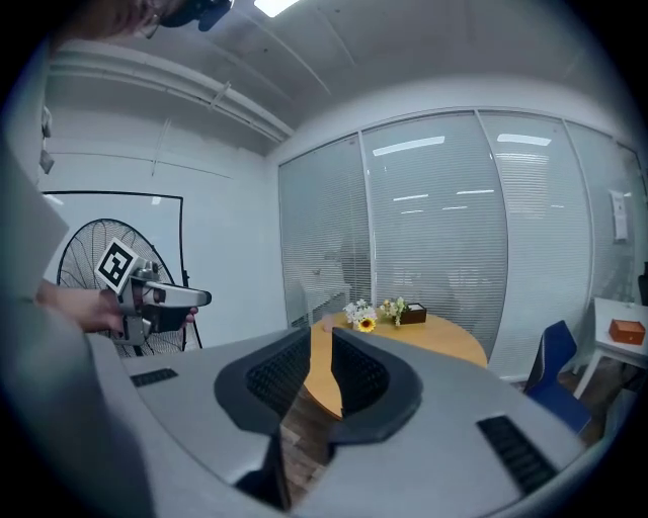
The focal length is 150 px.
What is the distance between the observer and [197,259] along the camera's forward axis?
1251 millimetres

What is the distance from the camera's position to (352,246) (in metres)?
1.387

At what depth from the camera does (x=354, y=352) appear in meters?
0.080

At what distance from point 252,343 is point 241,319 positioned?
1.860 m

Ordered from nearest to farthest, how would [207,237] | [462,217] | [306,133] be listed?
[462,217] → [207,237] → [306,133]

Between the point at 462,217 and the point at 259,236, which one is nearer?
the point at 462,217

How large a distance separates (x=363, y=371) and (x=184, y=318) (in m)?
0.303

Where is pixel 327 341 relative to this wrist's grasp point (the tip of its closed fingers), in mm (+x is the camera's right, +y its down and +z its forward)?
(35, 431, 687)

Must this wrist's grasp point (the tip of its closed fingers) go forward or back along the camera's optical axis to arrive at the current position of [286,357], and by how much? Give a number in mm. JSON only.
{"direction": "back", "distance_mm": 32}

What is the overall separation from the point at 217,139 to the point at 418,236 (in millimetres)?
2392

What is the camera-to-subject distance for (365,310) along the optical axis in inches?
33.13

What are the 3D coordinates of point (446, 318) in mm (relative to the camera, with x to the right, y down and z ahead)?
(991, 503, 979)

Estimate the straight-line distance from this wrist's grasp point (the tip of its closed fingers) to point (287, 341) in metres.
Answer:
0.027

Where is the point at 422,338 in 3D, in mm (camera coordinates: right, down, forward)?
(563, 466, 707)

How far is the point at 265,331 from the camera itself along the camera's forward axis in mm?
1780

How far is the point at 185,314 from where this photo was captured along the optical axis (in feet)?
0.670

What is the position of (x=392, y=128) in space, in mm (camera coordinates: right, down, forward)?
(636, -1156, 1083)

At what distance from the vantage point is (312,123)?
4.975ft

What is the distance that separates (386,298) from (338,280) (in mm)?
479

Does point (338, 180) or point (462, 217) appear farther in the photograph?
point (338, 180)

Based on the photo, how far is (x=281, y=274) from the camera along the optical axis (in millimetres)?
1880

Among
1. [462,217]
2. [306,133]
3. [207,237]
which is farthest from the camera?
[306,133]

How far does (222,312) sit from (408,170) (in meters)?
2.223

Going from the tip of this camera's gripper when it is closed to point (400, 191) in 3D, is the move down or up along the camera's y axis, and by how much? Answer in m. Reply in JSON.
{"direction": "up", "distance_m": 0.579}

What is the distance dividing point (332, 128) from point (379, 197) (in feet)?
3.220

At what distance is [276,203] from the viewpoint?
1.843 meters

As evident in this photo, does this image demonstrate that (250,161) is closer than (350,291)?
No
